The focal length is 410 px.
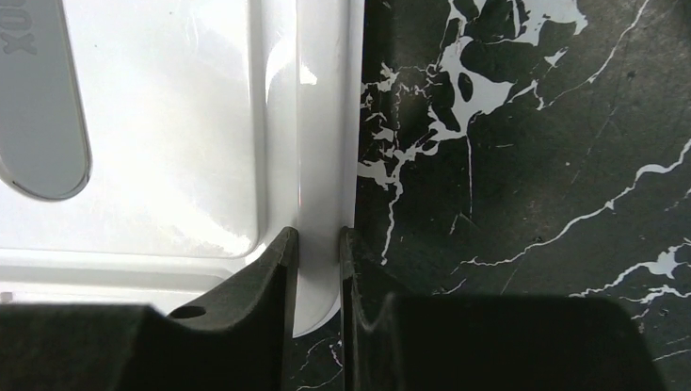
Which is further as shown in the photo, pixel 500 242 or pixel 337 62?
pixel 500 242

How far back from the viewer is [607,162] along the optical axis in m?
0.14

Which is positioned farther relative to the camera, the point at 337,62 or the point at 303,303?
the point at 303,303

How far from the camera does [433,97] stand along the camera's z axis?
0.489 ft

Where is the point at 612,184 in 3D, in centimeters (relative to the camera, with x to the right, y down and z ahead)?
(9.1, -0.4, 13.9)

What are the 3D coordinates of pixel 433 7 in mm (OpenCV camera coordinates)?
(30, -64, 137)

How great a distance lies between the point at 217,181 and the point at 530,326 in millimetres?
136

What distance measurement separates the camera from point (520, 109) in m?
0.14

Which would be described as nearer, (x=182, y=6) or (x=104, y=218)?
(x=182, y=6)

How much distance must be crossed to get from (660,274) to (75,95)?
8.59 inches

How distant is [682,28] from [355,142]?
0.337ft

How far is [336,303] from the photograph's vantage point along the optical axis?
0.562ft

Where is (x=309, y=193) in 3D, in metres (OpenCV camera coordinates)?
(-0.013, -0.001, 0.149)

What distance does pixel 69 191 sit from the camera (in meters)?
0.15

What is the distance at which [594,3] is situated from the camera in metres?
0.12

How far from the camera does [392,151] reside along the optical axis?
16.4cm

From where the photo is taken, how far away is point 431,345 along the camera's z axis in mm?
32

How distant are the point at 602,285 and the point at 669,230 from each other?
3.1cm

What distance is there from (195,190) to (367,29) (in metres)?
0.09

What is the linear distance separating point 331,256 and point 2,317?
0.414 ft

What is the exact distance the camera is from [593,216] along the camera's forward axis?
14.6cm
